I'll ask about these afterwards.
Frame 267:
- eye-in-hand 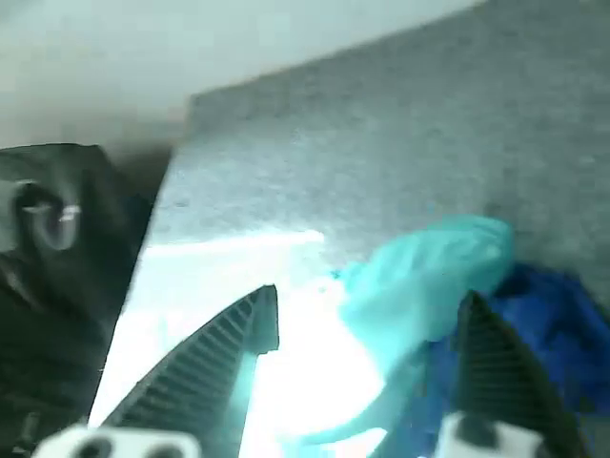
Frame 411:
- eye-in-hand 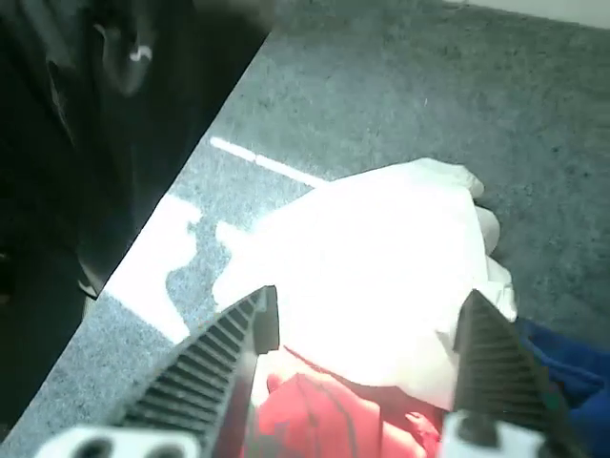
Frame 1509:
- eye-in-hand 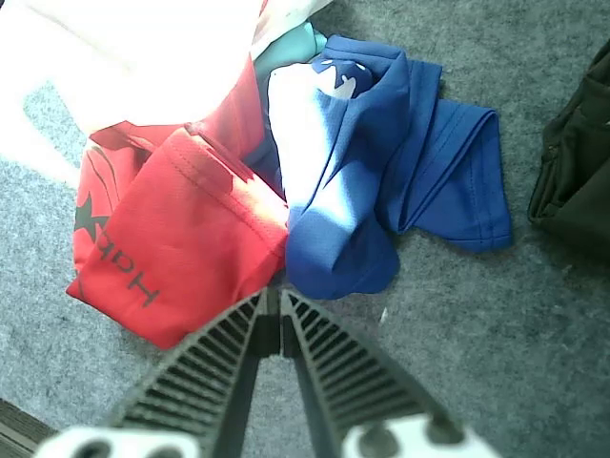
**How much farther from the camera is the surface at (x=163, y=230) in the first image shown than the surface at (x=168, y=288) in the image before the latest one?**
0.108 m

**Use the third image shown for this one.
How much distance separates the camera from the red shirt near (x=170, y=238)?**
0.233 m

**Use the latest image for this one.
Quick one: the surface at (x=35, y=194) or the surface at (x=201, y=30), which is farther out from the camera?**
the surface at (x=35, y=194)

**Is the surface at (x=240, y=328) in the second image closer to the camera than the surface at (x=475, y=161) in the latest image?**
yes

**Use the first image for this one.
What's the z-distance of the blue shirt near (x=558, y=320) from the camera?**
0.261 m

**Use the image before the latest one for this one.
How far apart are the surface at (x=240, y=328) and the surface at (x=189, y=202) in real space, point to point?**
0.347 m

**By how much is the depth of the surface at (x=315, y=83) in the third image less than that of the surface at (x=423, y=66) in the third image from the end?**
0.209 m

